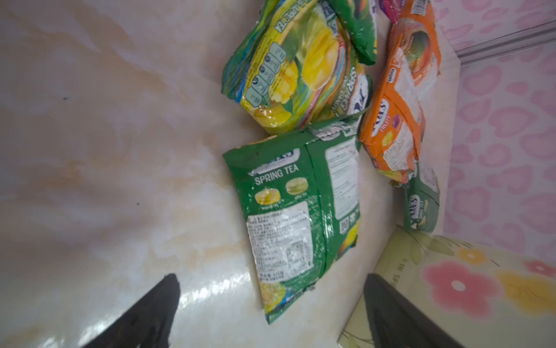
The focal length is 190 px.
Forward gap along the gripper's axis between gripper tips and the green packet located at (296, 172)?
6.9 centimeters.

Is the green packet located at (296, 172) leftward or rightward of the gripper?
Right.

